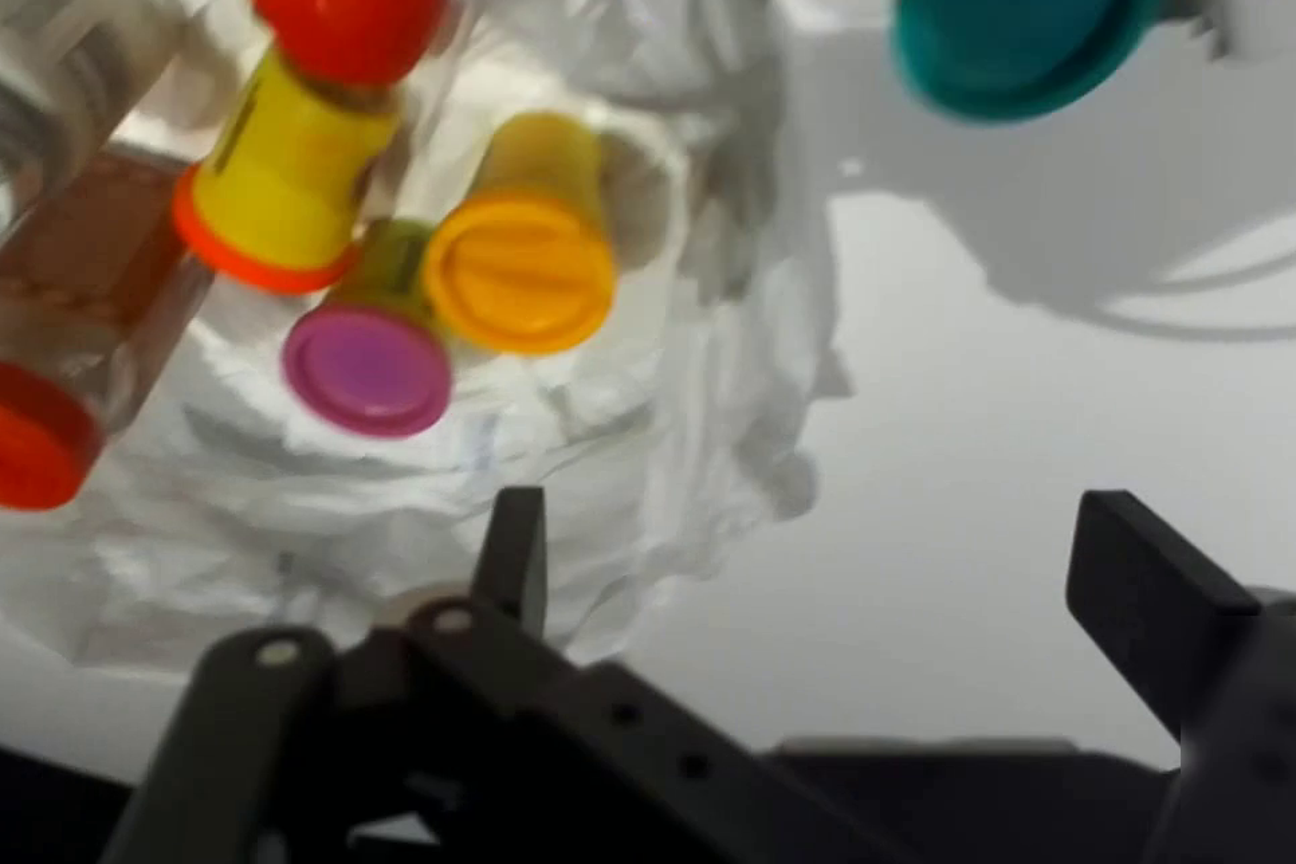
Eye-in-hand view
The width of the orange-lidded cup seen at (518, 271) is 1.8 inches.
